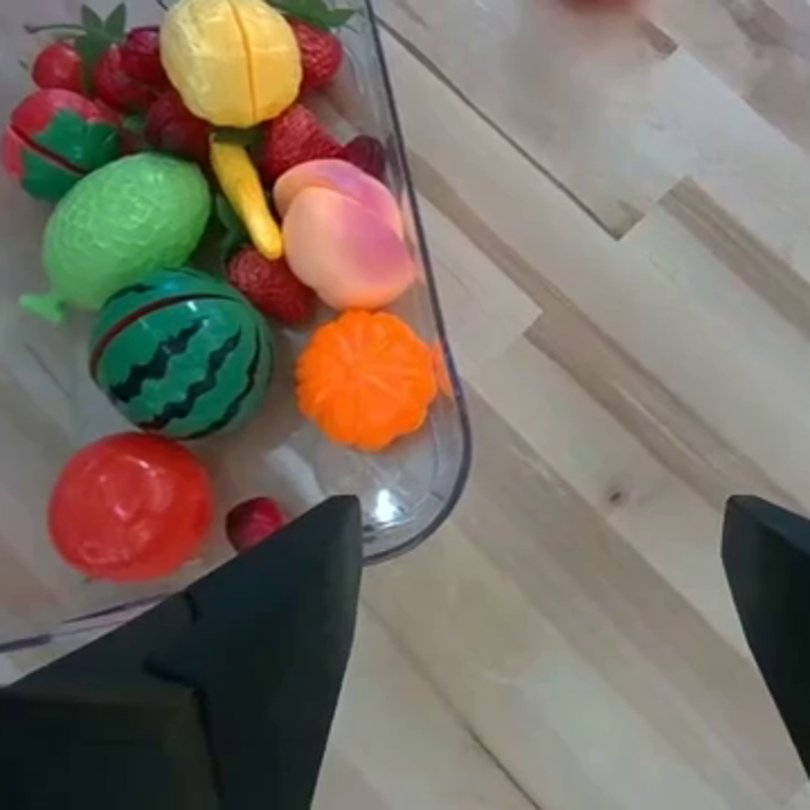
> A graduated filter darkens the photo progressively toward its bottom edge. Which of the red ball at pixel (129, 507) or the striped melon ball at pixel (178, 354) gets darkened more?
The red ball.
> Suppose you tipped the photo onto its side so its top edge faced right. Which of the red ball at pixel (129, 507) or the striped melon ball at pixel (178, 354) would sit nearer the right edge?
The striped melon ball.
